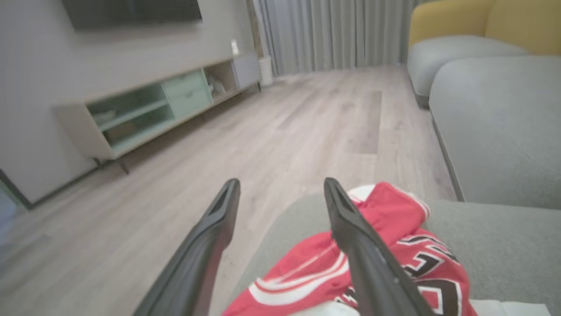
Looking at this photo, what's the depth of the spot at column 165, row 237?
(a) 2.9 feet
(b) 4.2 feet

(a) 2.9 feet

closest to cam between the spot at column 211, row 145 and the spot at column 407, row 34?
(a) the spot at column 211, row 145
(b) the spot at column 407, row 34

(a) the spot at column 211, row 145

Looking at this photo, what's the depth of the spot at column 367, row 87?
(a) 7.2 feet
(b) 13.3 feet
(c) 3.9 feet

(a) 7.2 feet

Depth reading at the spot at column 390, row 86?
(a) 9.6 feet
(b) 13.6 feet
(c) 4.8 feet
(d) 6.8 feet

(d) 6.8 feet

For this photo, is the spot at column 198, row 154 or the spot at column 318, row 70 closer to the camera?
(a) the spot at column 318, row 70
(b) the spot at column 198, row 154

(b) the spot at column 198, row 154

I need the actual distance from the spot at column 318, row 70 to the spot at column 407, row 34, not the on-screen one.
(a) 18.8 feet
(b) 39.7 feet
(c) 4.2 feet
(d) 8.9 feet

(c) 4.2 feet

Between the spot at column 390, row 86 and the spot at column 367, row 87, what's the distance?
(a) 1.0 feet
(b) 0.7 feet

(b) 0.7 feet

